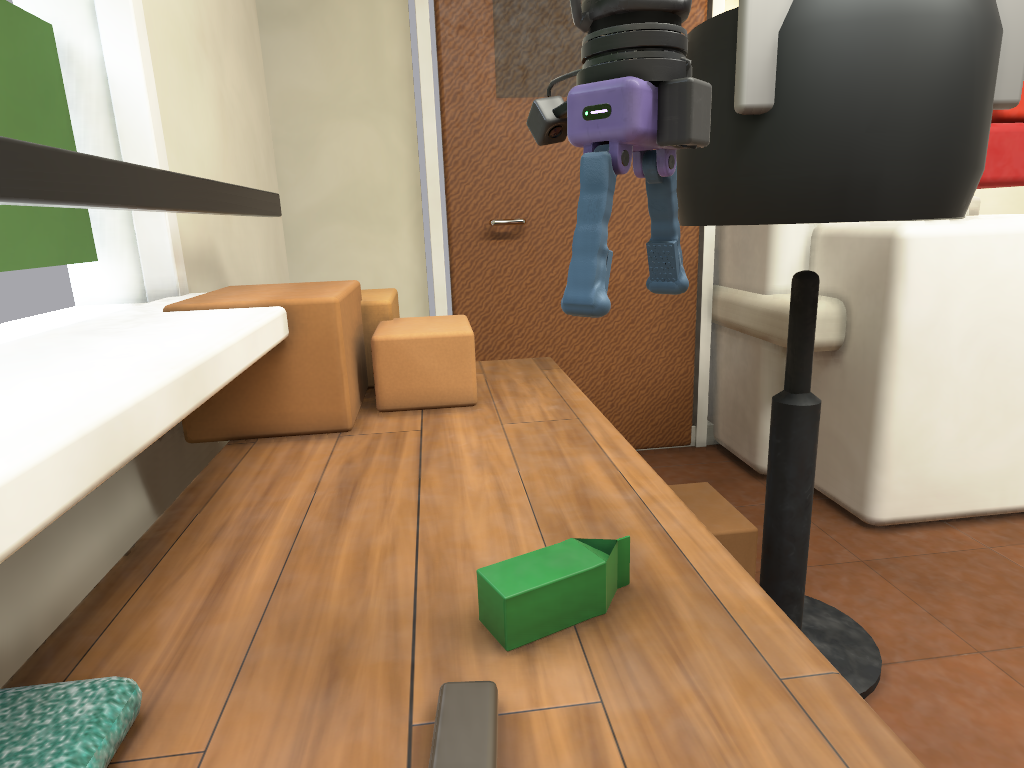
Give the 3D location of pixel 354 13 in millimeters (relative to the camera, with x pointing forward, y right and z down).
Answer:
(2371, -588, -1383)

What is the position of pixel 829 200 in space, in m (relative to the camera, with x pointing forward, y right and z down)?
(1.050, 0.525, -0.303)

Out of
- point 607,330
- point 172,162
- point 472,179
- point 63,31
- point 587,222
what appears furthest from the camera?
point 607,330

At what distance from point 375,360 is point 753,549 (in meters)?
1.188

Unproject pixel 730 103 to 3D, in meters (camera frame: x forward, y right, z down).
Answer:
(1.098, 0.378, -0.485)

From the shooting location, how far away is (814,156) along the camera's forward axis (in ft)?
3.390

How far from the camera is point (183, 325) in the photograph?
0.799 meters

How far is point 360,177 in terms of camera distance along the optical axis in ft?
8.241

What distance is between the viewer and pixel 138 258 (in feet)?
3.813

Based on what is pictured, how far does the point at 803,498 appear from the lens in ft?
4.607

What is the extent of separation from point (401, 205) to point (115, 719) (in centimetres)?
235.6

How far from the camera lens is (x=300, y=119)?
95.86 inches

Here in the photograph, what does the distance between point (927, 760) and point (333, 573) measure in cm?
125.2

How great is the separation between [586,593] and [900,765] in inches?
8.94

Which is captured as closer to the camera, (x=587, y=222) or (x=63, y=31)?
(x=587, y=222)

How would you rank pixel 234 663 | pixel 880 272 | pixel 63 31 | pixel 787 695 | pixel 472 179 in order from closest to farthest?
1. pixel 787 695
2. pixel 234 663
3. pixel 63 31
4. pixel 880 272
5. pixel 472 179

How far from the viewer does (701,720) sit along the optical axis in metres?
0.417

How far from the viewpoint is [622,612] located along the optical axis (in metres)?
0.534

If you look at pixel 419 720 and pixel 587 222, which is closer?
pixel 587 222

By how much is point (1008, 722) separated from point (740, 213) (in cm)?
116.9

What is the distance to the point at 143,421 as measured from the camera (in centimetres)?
48.1

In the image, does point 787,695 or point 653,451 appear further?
point 653,451

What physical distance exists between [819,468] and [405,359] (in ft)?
5.947
